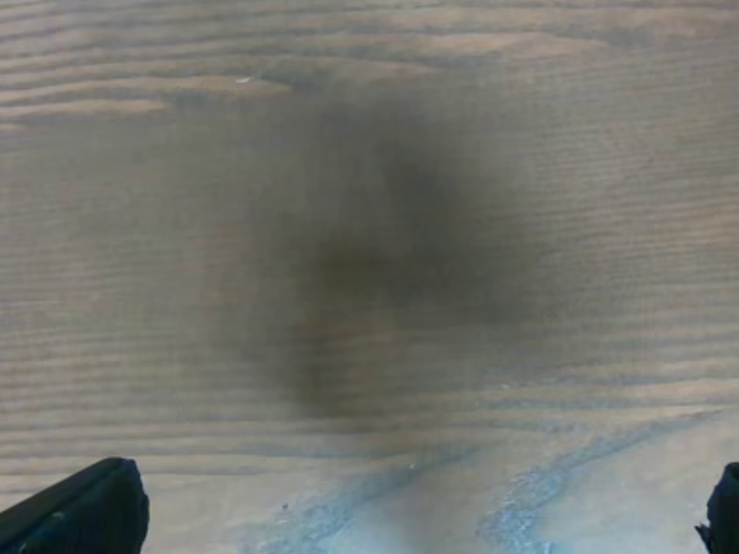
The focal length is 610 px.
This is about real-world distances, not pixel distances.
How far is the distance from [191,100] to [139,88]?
0.095ft

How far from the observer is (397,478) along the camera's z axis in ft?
0.84

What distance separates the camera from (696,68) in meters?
0.29

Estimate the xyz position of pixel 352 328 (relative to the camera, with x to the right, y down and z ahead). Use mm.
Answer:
(-7, 23, 274)

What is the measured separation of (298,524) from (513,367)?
112 millimetres

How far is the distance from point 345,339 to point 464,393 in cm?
5.8

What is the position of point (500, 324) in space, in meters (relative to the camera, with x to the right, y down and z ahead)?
(0.058, 0.021, 0.267)

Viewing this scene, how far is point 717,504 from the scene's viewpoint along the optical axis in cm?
9.0

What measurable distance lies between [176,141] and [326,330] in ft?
0.40

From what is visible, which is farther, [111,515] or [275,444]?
[275,444]

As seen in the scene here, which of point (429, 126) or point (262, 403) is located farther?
point (429, 126)

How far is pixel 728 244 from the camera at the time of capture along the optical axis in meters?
0.26

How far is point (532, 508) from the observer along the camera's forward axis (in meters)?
0.24

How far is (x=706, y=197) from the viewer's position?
27.0cm

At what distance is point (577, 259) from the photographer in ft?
0.89

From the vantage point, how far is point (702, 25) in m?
0.29

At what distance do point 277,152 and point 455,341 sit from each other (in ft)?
0.41

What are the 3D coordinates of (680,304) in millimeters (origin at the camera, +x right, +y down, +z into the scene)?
(138, 12, 259)

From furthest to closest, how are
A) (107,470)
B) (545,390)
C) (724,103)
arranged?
(724,103) → (545,390) → (107,470)

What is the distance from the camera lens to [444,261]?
27.7cm

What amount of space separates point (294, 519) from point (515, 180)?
0.18 m

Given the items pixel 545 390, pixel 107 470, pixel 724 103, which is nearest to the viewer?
pixel 107 470

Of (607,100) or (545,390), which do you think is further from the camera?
(607,100)
